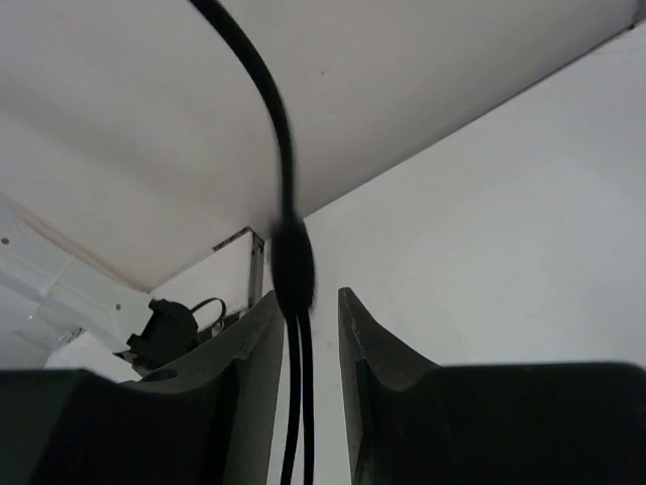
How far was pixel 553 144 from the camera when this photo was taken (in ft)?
1.558

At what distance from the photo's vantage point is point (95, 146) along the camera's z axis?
0.645m

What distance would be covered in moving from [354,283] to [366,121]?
0.309m

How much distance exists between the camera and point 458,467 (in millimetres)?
29

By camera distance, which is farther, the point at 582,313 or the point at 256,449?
the point at 582,313

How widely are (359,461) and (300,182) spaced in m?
0.691

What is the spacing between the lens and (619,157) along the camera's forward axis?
41.2 cm

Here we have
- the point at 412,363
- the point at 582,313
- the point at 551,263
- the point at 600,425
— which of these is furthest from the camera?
the point at 551,263

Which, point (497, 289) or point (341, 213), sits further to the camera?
point (341, 213)

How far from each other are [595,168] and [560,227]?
0.084 metres

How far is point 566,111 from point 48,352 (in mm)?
1182

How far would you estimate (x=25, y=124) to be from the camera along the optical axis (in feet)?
2.003

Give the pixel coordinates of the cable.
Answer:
(274, 112)

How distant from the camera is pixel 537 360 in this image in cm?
33.5

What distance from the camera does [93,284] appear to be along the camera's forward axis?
1.398 feet

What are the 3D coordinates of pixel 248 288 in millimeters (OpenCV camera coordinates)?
(-123, 70, 648)

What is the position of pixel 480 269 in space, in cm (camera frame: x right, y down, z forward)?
(16.6, 2.5, 42.4)

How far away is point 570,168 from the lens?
1.441 ft
